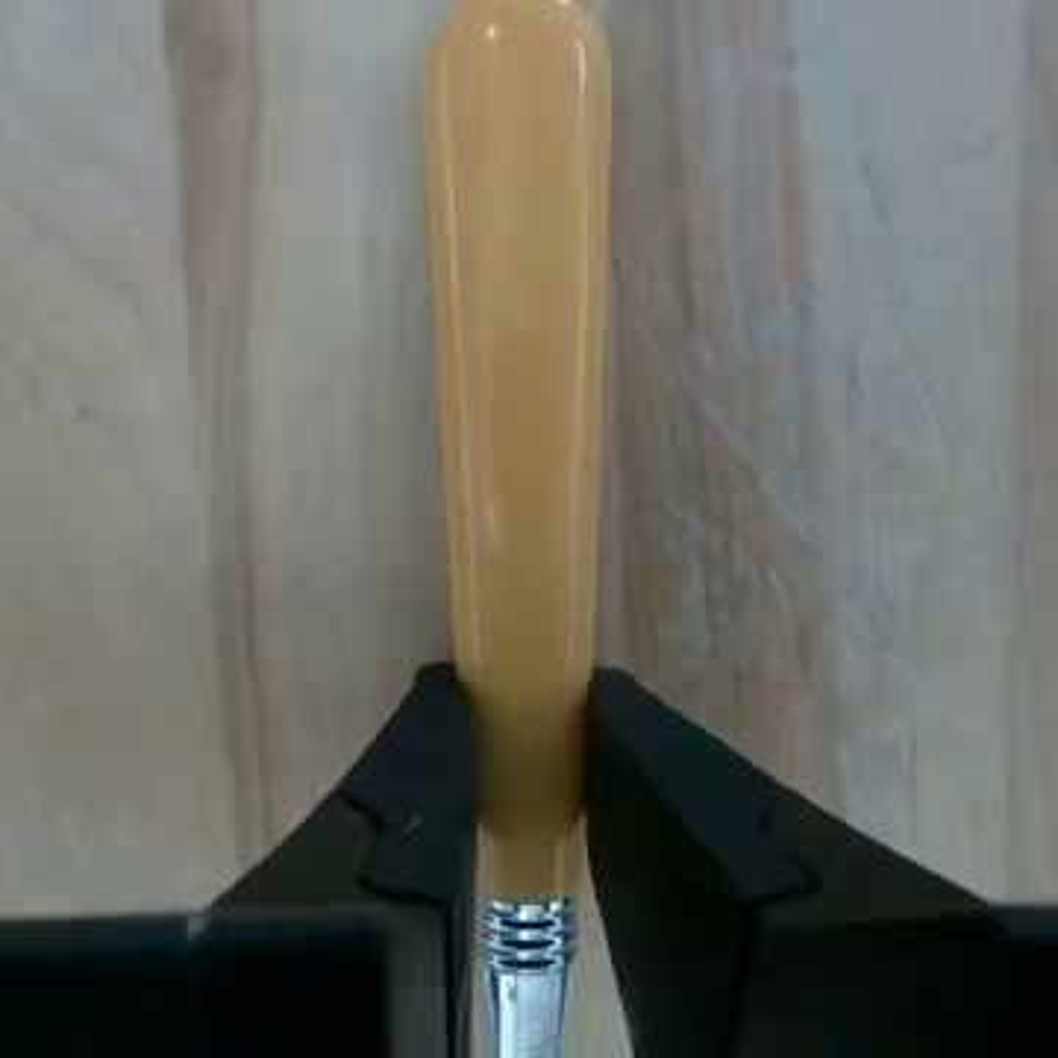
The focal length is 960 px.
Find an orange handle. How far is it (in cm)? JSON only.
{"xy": [518, 69], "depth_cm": 8.0}
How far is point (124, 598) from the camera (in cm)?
9.7
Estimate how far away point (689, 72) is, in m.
0.084
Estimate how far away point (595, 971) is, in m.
0.111
